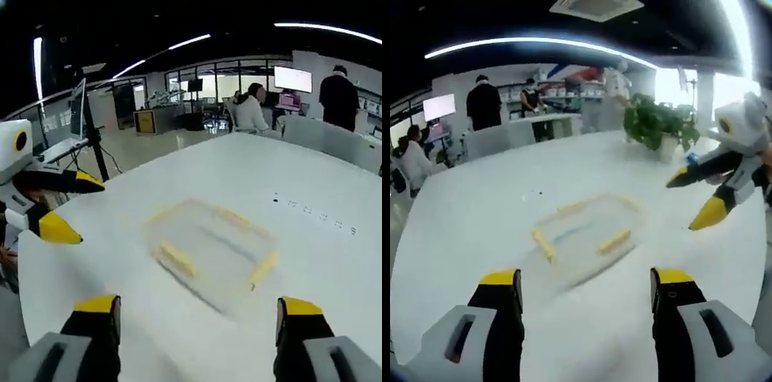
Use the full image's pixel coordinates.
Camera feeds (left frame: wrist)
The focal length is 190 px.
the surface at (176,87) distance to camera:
210in
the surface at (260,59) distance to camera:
156in
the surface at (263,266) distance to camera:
10in
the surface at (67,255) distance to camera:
12in
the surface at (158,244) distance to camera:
13in
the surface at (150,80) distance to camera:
205in
